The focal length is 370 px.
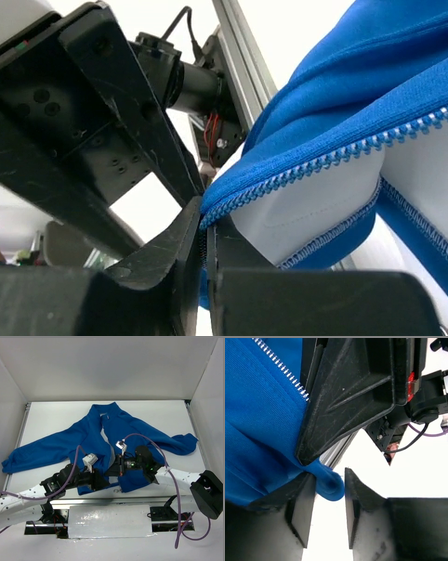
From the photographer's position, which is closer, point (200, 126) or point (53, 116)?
point (53, 116)

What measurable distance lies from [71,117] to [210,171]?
31.9 cm

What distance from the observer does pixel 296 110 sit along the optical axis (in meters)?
0.147

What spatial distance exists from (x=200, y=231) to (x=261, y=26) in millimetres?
374

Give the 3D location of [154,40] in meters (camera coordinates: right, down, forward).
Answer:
(-0.076, -0.140, 0.394)

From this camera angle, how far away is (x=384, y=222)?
24.7 cm

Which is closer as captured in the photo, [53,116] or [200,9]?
[53,116]

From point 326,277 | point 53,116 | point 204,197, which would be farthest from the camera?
point 53,116

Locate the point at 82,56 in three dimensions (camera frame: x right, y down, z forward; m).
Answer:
(-0.054, -0.043, 0.137)

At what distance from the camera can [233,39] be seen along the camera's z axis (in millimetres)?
480

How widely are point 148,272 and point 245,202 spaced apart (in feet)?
0.147

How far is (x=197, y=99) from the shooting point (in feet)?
1.480

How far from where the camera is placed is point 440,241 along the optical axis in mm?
215

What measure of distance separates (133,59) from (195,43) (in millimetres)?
409

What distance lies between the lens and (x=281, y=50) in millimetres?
387

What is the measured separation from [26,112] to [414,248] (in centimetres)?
22.6

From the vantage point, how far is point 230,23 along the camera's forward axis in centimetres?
49.8

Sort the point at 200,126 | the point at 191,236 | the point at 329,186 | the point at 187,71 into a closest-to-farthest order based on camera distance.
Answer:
the point at 191,236 → the point at 329,186 → the point at 187,71 → the point at 200,126

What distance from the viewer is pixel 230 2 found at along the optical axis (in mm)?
510

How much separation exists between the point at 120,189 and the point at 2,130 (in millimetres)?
70

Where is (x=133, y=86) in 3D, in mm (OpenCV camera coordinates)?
(-38, -34, 151)

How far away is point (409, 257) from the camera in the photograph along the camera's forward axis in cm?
23.3

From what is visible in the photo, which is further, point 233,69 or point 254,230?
point 233,69
